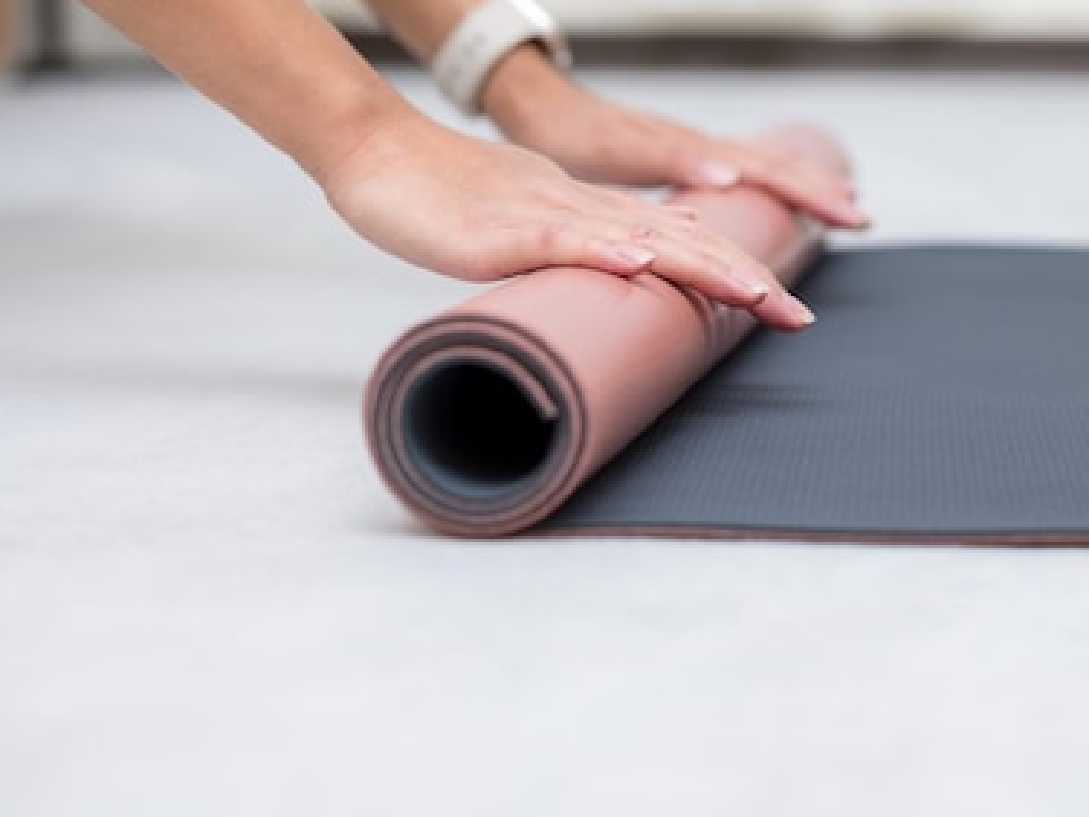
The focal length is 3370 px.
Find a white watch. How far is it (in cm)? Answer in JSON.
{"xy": [493, 44], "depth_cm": 155.6}
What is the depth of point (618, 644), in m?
1.008
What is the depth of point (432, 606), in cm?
103.9
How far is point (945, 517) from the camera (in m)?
1.101
